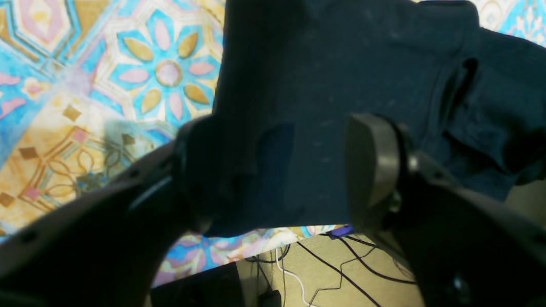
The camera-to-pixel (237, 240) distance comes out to 9.0 in.
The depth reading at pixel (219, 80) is 7.1 in.
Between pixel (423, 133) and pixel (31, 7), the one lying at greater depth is pixel (423, 133).
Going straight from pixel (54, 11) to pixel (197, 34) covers 3.0 in.
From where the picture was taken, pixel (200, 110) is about 7.6 in away.
